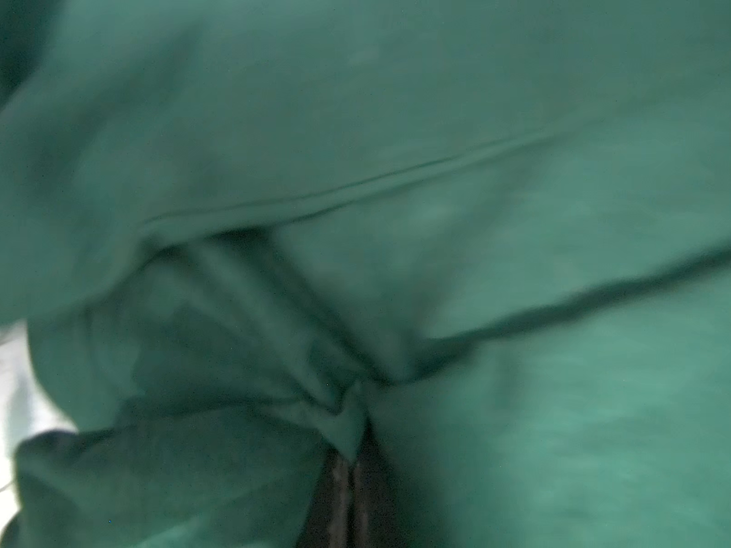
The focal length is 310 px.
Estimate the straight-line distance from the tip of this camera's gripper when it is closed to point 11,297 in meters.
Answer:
0.121

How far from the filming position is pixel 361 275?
89mm

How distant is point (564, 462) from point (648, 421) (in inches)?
0.88

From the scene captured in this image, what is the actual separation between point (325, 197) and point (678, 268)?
0.091 meters

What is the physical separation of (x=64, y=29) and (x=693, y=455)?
8.32 inches

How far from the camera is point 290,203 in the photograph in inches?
3.50

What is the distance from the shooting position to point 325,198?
8.8cm

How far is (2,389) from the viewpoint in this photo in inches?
4.11

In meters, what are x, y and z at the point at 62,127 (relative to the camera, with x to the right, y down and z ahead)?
(-0.096, -0.043, 0.092)

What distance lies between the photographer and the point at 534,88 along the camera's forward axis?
0.267 feet

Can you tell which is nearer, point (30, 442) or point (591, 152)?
point (591, 152)

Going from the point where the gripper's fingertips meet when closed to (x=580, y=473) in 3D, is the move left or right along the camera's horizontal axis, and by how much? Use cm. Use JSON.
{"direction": "right", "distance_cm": 6.1}

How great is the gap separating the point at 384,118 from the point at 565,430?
0.091 metres

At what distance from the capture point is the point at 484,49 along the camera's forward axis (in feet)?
0.273

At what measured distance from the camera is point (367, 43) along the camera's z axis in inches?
3.44

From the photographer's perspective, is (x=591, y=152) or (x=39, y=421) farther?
(x=39, y=421)

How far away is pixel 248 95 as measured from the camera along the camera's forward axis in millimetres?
90

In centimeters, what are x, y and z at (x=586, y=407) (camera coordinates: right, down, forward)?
(5.6, 3.2, 8.2)

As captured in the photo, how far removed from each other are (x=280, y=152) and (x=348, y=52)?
33mm

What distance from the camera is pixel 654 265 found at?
80 mm

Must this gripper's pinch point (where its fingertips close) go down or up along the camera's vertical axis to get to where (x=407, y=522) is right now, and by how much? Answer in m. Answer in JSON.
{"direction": "down", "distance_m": 0.017}

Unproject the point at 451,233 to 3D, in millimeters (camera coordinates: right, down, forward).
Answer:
(23, -10, 84)

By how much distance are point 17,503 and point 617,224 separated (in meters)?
0.210

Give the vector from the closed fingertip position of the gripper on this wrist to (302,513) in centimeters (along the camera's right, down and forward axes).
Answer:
(-1.4, 1.8, 0.0)
